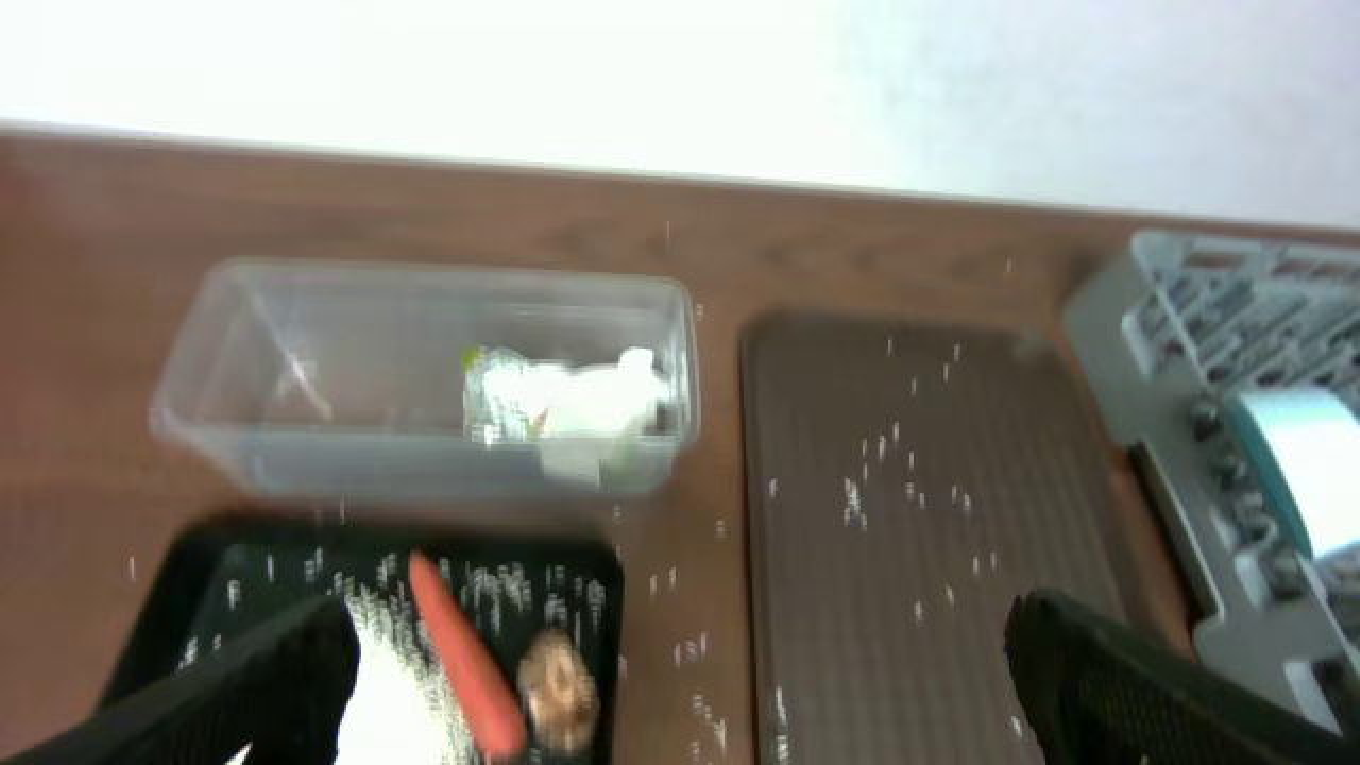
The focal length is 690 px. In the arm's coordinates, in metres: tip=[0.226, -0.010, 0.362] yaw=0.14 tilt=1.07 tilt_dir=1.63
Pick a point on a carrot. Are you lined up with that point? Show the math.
Carrot: pixel (489, 702)
Going straight down, the gripper lands: below the picture
Gap right in the picture ≈ -0.059 m
Gap up in the picture ≈ 0.049 m
Picture right, in the arm's axes = (cos(yaw), sin(yaw)) = (cos(0.14), sin(0.14)) = (0.990, 0.140)
Picture up, in the arm's axes = (-sin(yaw), cos(yaw)) = (-0.140, 0.990)
Move = gap right × picture right + gap up × picture up = -0.059 × (0.990, 0.140) + 0.049 × (-0.140, 0.990) = (-0.065, 0.040) m
New position = tip + move = (0.226, -0.010) + (-0.065, 0.040) = (0.161, 0.030) m
Distance to move = √((-0.065)² + 0.040²) = 0.076 m
Lined up (within 0.02 m)? 0.076 ≥ 0.02, so no
